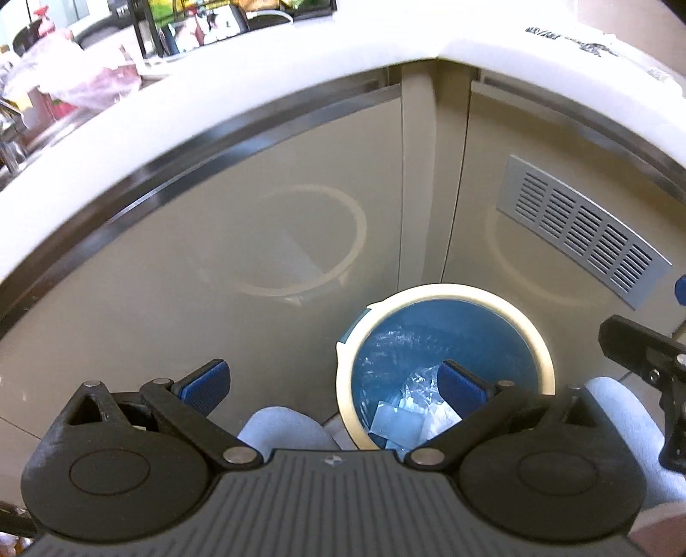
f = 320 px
Query: How far does the surface at [273, 330] lie from the point of view of this shot? Answer in a sentence.
Result: In camera coordinates, the surface at [273, 330] has a depth of 389 millimeters.
Query: Tell me which of the surface at [528, 503] and the surface at [503, 135] sits nearer to the lens. Answer in a sentence.
Result: Weighing the surface at [528, 503] against the surface at [503, 135] for camera distance, the nearer is the surface at [528, 503].
Query: Find the depth of the surface at [297, 58]. Answer in a sentence.
Result: From the lens, the surface at [297, 58] is about 198 millimeters away.
Query: From the camera's point of view, how much farther is the surface at [479, 285] than the surface at [248, 499]? Answer in a sentence.
Result: Seen from the camera, the surface at [479, 285] lies further off than the surface at [248, 499] by about 441 millimeters.
Query: What distance separates the surface at [340, 139] from the camera? Answer in a sentence.
Result: As far as I can tell, the surface at [340, 139] is 285 millimeters from the camera.
Query: Roughly how far is the surface at [297, 58] from the surface at [503, 135] in the actual scene? Answer in a sentence.
Result: As the crow flies, the surface at [297, 58] to the surface at [503, 135] is 240 millimeters.
Query: How far is the surface at [479, 285] located from the surface at [340, 139]? Reply in plain English.
Result: Straight-line distance, the surface at [479, 285] to the surface at [340, 139]: 337 millimeters.
